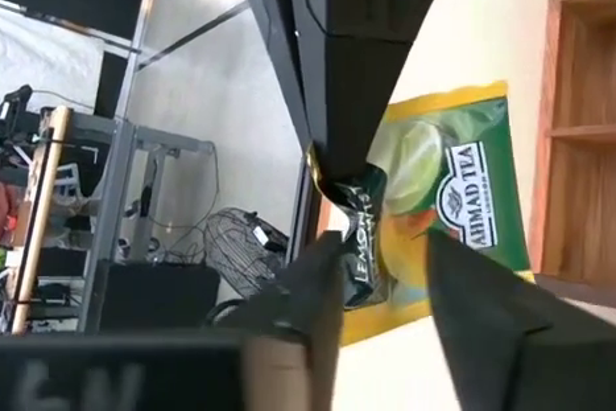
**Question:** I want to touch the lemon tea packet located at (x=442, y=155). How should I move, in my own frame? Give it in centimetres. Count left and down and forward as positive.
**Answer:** (-2, -2, 2)

